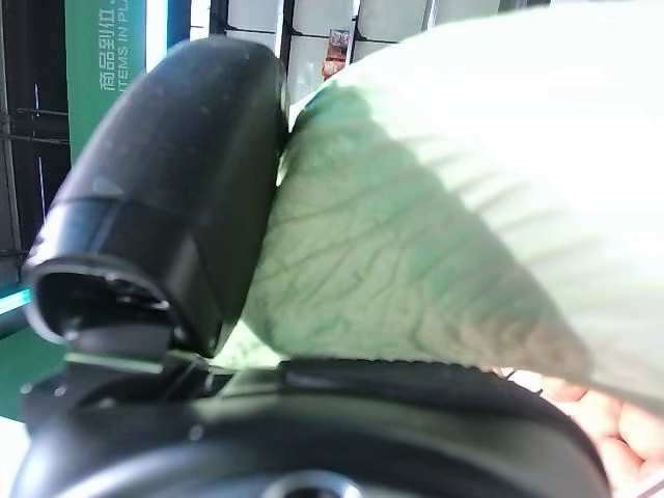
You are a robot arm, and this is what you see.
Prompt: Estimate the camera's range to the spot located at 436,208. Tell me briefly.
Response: 7.3 cm or so.

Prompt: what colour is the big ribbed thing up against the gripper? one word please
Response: green

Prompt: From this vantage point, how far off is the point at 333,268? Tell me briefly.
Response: Roughly 7.5 cm from the viewpoint.

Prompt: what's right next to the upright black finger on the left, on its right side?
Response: a big pale wrinkled, ribbed thing is right next to it.

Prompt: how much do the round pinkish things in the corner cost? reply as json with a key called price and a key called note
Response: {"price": null, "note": "can't tell the price from the photo"}

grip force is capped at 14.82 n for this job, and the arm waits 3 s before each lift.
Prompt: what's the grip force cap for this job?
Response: the grip force is capped at 14.82 n.

